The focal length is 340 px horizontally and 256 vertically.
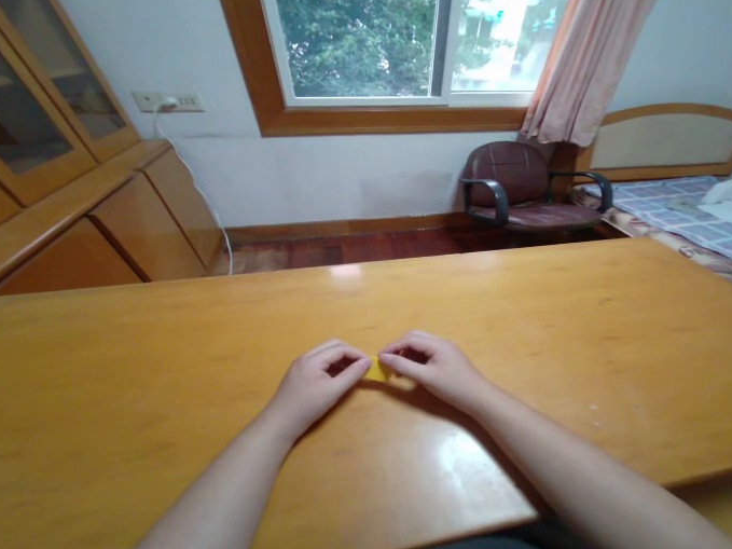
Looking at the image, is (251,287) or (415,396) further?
(251,287)

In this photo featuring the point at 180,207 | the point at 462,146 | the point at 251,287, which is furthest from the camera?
the point at 462,146

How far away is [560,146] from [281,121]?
54.67 inches

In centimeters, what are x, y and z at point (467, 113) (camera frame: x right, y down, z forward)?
(48.6, -103.1, 154.3)

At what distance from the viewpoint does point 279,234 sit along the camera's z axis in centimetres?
205.9

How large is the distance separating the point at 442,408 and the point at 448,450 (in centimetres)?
5.7

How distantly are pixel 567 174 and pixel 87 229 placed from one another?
2.013 m

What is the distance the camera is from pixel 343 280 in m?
0.629

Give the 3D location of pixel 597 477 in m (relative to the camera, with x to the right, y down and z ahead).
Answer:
(0.191, 0.223, 0.269)

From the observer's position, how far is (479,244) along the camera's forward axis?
6.224ft

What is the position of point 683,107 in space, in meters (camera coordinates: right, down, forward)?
(1.561, -1.099, 1.464)

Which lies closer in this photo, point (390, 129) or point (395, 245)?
point (390, 129)

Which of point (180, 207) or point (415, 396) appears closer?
point (415, 396)

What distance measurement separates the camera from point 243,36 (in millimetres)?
1266

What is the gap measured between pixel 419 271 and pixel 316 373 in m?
0.344

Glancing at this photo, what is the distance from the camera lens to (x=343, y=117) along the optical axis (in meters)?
1.562

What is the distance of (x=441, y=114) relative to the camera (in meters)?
1.550

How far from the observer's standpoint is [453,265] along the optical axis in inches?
26.05

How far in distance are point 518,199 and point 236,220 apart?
61.58 inches

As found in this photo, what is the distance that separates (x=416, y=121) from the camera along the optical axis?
159.5cm

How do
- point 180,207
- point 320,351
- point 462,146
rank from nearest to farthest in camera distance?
point 320,351, point 180,207, point 462,146

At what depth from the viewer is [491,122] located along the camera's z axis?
1.595 metres

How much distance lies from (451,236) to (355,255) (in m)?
0.591
